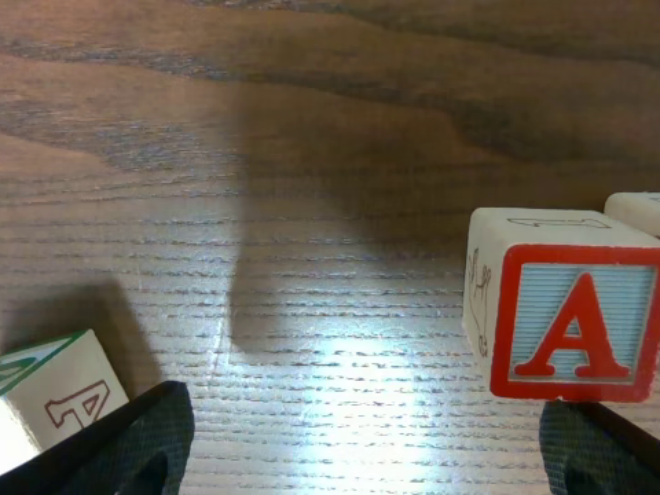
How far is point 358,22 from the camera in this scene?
9.2 cm

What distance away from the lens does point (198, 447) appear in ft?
0.416

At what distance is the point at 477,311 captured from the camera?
90 millimetres

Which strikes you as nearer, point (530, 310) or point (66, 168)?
point (530, 310)

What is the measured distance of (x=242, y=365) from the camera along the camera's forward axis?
11.8cm

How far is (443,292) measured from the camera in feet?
0.348

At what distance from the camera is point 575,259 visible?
70 mm

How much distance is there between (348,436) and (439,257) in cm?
5.6

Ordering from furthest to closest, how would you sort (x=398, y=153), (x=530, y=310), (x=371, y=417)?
(x=371, y=417) > (x=398, y=153) > (x=530, y=310)

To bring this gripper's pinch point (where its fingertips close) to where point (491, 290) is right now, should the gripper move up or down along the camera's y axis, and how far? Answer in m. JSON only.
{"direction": "up", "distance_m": 0.026}

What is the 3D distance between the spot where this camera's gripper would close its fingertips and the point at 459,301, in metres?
0.035

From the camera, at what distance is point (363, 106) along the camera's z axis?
96mm

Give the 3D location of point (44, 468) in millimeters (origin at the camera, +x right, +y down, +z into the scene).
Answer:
(-38, 30, 62)

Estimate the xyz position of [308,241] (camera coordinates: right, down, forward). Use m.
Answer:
(-0.005, -0.001, 0.106)

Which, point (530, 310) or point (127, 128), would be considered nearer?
point (530, 310)

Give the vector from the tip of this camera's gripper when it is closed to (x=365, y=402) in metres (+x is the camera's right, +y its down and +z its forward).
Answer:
(0.003, 0.007, 0.022)

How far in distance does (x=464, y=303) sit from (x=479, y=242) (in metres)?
0.021

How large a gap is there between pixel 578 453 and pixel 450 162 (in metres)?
0.062

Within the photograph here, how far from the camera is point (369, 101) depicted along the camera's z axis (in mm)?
96

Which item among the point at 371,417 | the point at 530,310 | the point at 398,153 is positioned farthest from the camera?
the point at 371,417

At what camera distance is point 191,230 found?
10.9 centimetres

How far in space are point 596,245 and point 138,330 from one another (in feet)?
0.350

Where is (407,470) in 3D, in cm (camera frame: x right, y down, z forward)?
(2.2, 6.2, 12.2)

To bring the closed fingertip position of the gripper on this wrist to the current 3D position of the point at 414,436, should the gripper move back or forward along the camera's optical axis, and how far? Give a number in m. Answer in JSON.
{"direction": "forward", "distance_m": 0.024}

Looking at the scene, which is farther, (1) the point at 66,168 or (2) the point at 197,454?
(2) the point at 197,454

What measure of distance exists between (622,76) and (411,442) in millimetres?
101

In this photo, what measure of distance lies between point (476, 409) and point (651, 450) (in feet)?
0.180
